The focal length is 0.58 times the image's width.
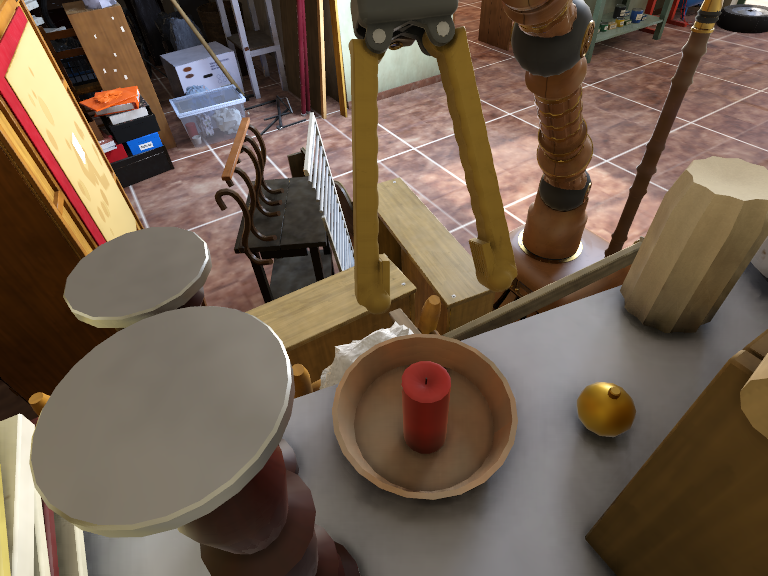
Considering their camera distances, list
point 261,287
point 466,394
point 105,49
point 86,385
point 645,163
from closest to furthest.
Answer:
point 86,385
point 466,394
point 645,163
point 261,287
point 105,49

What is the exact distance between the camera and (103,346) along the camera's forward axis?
0.165 metres

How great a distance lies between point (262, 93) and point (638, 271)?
462.9 cm

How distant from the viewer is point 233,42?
13.944 ft

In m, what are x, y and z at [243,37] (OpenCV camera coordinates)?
(-1.242, -2.214, 3.999)

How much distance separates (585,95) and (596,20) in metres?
0.887

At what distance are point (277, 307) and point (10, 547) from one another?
0.982 meters

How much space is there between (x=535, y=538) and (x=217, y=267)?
2532mm

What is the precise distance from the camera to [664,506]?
0.907ft

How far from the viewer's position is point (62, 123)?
177.1 centimetres

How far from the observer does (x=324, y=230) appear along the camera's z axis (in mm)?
1815

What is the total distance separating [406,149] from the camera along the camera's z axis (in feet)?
11.539

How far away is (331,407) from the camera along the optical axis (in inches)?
18.76

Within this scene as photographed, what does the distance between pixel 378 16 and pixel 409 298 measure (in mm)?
1054

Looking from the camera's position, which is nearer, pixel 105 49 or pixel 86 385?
pixel 86 385

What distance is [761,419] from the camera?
168mm

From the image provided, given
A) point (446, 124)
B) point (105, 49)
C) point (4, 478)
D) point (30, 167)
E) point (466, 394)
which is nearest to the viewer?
point (4, 478)

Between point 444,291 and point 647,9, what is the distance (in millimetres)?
5617

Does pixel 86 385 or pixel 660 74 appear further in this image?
pixel 660 74

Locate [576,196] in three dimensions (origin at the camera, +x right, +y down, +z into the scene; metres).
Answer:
(0.566, -0.269, 1.331)

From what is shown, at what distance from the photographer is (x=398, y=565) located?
1.213ft

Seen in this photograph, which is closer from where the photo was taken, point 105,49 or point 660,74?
point 105,49

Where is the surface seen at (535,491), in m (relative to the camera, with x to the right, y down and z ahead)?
(0.136, 0.182, 0.406)
